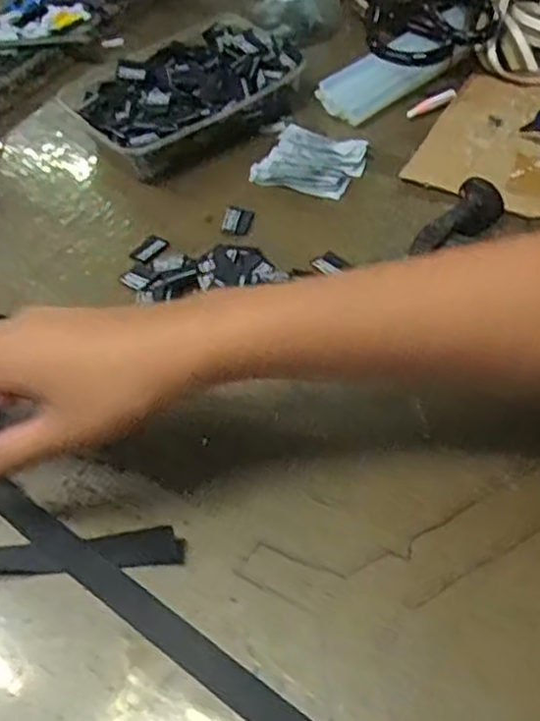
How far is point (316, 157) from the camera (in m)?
0.542
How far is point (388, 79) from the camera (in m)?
0.567
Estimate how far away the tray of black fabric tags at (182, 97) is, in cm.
58.1
